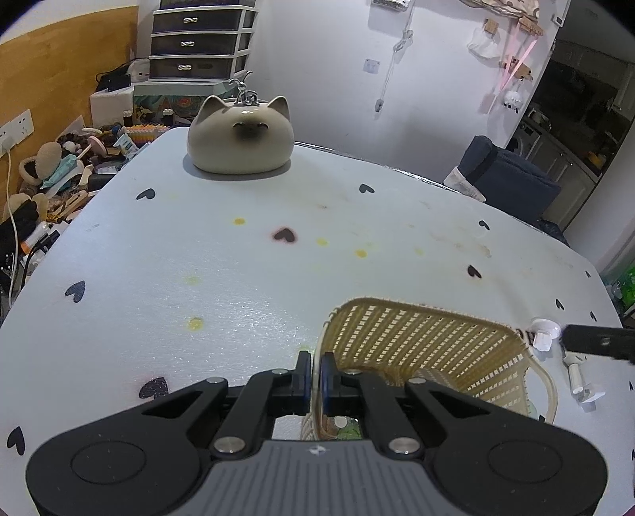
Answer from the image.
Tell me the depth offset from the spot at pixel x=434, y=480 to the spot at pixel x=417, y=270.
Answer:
34.7 centimeters
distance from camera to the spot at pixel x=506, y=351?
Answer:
21.5 centimeters
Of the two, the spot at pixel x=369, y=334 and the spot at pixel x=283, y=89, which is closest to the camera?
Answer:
the spot at pixel x=369, y=334
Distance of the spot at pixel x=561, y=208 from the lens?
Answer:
167.3 centimeters
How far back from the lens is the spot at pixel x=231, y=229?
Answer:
36.6 centimeters
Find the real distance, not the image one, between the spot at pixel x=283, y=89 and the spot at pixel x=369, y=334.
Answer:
117.7 centimeters
